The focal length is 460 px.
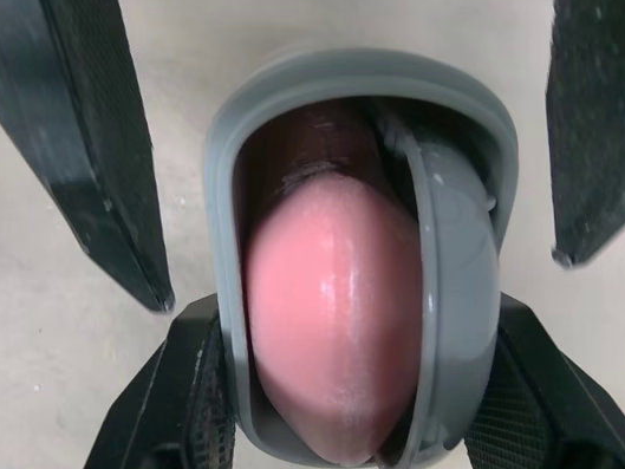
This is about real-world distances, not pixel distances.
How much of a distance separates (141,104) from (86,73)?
1.2 cm

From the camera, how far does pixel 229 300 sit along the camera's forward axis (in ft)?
0.221

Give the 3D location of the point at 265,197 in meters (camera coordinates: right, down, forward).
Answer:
(-0.007, -0.006, 0.071)

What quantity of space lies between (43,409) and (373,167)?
131 millimetres

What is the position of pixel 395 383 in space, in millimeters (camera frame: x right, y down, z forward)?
(11, 20, 61)

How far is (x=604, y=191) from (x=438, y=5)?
0.096 m

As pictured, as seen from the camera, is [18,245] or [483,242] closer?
[483,242]

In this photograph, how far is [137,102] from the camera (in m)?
0.069

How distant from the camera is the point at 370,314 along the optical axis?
5.9cm

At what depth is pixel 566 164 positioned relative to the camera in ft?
0.250

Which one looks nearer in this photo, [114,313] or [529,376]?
[529,376]

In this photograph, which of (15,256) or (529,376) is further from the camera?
(15,256)

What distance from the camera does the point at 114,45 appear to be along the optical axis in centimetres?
6.5

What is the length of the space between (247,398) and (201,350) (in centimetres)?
1.2

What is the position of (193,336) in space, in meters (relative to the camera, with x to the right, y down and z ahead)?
(-0.018, 0.015, 0.069)

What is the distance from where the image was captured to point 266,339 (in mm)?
65

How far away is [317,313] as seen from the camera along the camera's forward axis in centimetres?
5.9

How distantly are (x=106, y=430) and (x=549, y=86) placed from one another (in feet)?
0.283

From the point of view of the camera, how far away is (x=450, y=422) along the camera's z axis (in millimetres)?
64

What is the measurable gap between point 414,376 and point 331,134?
0.037m

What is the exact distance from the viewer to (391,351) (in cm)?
6.0
